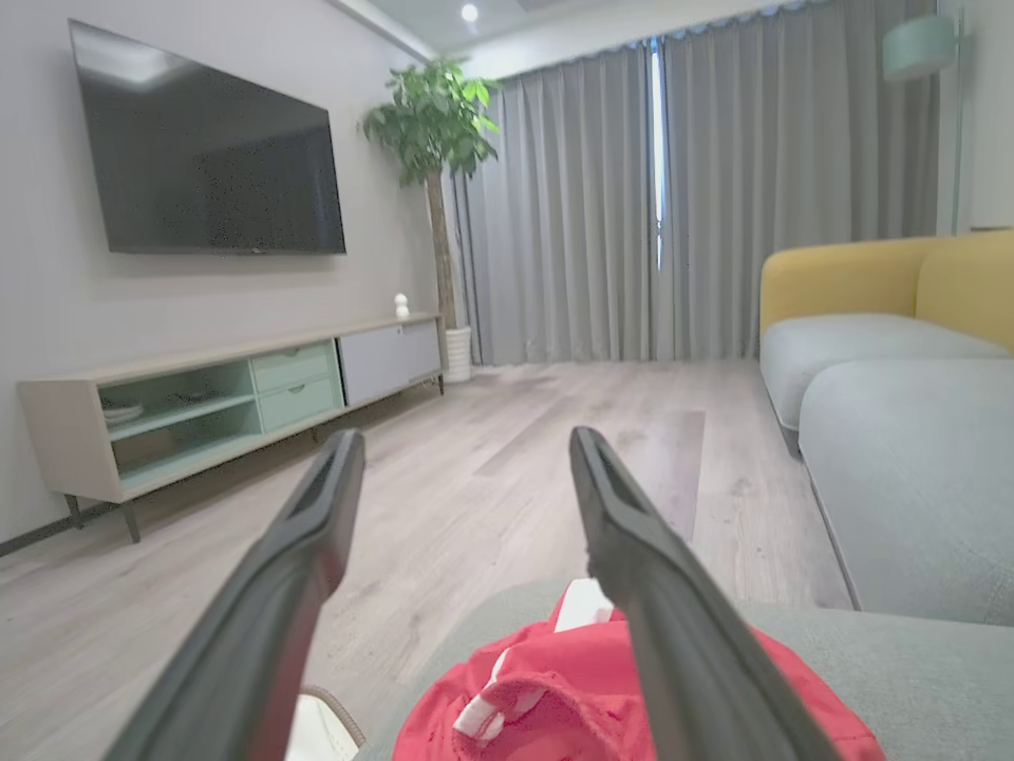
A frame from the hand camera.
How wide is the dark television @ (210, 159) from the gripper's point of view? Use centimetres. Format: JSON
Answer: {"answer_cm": 73.4}
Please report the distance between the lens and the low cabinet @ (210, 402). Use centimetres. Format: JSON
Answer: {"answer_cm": 183.0}
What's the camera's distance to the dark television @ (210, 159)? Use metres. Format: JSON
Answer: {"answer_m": 2.003}
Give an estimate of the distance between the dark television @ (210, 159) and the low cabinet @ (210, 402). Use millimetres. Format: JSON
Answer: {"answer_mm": 979}
